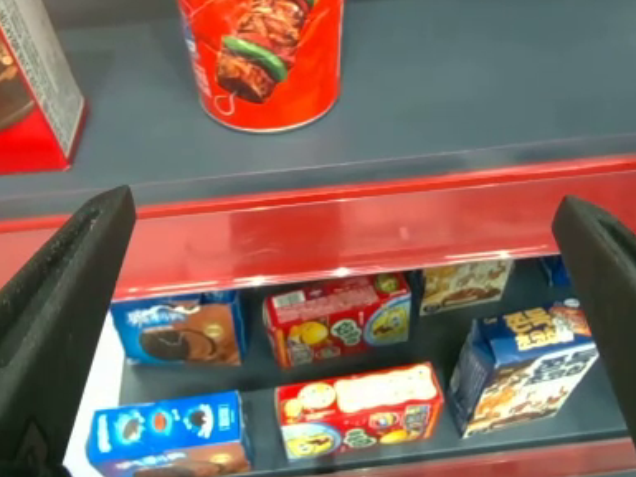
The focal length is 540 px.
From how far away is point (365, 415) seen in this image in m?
0.47

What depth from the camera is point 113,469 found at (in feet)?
1.50

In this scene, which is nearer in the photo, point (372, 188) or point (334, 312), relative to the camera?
point (372, 188)

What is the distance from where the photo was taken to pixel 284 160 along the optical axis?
8.59 inches

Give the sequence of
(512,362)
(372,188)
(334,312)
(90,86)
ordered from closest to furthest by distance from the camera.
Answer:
(372,188) < (90,86) < (512,362) < (334,312)

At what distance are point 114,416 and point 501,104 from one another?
1.308 ft

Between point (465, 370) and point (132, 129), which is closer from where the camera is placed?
point (132, 129)

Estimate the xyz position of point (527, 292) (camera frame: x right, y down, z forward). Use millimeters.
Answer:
(231, 60, 602)

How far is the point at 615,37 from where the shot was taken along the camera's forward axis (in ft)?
0.91

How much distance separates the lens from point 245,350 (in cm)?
58.7

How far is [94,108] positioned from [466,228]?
17.4 cm

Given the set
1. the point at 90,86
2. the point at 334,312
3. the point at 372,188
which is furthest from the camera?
the point at 334,312

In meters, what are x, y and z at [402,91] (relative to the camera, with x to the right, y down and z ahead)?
(0.038, -0.067, 0.248)

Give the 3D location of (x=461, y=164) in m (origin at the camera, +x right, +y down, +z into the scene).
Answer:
(0.058, -0.030, 0.221)

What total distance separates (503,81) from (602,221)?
6.18 inches

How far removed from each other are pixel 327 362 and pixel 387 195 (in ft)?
1.29

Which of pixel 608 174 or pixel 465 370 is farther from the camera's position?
pixel 465 370

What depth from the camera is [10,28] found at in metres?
0.18

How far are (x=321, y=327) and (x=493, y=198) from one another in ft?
1.13

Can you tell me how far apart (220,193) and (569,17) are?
21.2 centimetres

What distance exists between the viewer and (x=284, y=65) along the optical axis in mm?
208

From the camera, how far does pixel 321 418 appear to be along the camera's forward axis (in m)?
0.46

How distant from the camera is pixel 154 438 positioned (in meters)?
0.45
